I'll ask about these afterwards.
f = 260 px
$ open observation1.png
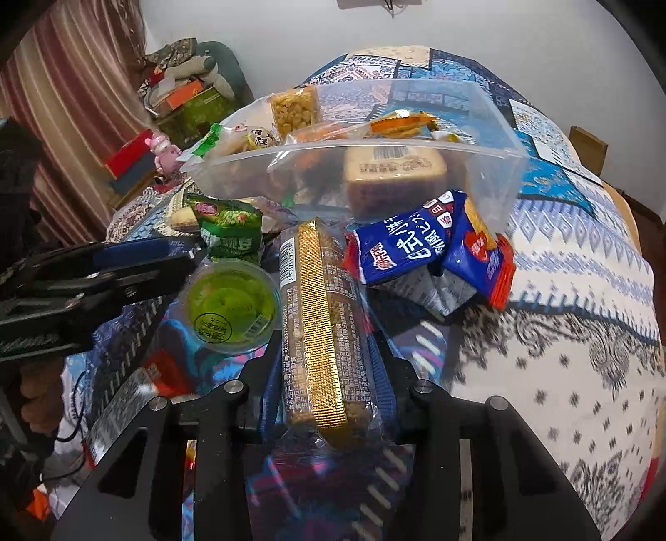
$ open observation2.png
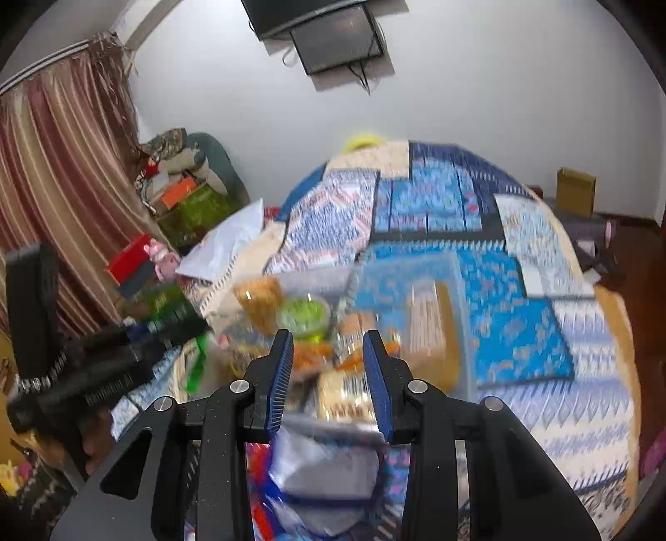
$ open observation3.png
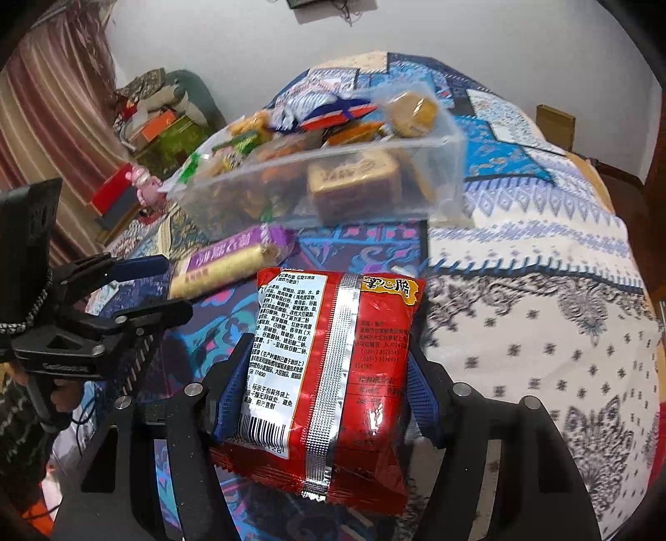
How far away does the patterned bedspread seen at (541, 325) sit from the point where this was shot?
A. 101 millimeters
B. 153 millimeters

A

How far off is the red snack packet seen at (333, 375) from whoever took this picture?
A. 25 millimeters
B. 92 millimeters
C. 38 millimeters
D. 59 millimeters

B

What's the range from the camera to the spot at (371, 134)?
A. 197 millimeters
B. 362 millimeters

A

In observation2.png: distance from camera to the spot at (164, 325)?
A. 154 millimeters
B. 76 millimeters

A

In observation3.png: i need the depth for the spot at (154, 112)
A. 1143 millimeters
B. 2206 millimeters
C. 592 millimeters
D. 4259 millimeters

A

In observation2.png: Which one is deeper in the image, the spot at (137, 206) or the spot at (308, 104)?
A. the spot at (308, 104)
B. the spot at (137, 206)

B

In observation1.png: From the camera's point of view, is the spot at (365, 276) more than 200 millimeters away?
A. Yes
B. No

B

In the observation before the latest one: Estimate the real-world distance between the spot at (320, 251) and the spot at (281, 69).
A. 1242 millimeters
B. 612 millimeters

A

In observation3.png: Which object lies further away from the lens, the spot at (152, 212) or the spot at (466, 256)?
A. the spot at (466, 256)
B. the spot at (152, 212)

B

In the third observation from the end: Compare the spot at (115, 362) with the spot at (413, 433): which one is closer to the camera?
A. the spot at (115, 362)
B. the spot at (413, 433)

B

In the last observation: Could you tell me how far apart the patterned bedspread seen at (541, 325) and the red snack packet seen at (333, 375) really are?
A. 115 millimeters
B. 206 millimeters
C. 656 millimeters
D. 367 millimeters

A

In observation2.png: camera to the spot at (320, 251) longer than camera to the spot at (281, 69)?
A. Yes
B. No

B

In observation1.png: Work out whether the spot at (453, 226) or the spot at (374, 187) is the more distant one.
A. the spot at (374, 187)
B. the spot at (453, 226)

A

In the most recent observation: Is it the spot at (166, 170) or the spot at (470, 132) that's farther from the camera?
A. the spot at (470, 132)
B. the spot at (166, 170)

B

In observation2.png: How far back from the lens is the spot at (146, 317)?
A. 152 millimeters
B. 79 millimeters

A

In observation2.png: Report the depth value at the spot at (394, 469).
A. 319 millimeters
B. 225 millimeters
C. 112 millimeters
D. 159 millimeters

D

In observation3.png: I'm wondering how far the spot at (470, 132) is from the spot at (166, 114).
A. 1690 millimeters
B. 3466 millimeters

A

